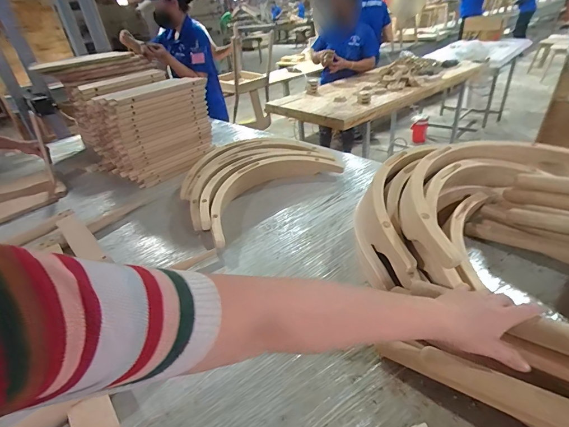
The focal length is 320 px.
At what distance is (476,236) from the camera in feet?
2.539

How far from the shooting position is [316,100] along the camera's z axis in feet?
6.652

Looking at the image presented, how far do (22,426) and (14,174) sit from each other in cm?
116.0

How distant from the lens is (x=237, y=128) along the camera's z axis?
5.331ft

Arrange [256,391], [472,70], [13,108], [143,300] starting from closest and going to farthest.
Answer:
[143,300], [256,391], [13,108], [472,70]

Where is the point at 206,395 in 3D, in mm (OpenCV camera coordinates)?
(-128, 298, 528)

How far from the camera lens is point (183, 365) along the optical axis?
24.1 cm

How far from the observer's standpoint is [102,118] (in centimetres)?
102.1

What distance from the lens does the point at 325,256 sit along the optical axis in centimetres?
79.4

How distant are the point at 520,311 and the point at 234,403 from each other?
1.408ft

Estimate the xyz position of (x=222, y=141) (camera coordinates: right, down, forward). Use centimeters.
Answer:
(-29.7, -34.2, 153.8)

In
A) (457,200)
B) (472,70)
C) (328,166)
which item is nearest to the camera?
(457,200)

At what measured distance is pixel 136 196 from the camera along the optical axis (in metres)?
1.115

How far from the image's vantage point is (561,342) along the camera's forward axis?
38.1cm

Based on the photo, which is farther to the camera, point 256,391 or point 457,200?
point 457,200

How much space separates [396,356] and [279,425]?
0.220 meters

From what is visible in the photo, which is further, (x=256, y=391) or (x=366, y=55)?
(x=366, y=55)

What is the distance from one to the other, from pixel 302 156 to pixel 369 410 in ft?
2.648

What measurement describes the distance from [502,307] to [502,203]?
1.602 ft

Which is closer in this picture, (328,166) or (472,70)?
(328,166)

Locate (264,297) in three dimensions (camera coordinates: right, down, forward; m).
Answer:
(-0.018, 0.074, 0.285)

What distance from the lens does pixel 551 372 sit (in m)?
0.395

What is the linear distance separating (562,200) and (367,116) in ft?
3.943
